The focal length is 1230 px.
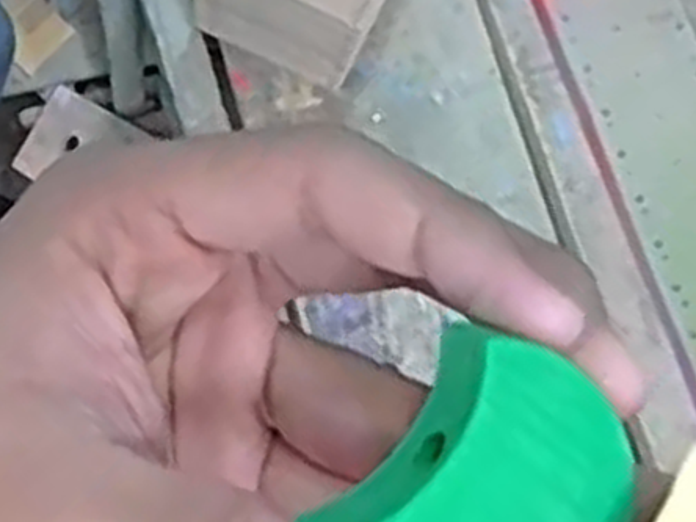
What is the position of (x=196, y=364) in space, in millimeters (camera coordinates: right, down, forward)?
(-26, 17, 207)

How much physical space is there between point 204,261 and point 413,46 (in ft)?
2.112

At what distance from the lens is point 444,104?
81.2cm

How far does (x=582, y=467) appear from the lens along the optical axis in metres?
0.162

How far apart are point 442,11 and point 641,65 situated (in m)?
0.134

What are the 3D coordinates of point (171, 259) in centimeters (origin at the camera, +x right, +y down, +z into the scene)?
(-2.8, 0.0, 19.2)

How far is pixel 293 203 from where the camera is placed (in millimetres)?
179

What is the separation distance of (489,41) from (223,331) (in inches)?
25.77

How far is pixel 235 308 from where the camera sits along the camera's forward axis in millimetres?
205

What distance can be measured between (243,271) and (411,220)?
0.044 metres

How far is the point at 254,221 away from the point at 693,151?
0.675m

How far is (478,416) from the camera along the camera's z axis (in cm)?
15.5

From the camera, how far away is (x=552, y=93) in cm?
81.9

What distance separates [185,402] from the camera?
0.209 meters

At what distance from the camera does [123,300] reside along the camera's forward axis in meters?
0.192

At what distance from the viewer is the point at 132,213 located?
0.187 metres

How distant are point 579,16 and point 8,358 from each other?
2.267ft

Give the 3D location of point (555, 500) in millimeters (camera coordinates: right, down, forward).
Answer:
(26, 30, 161)
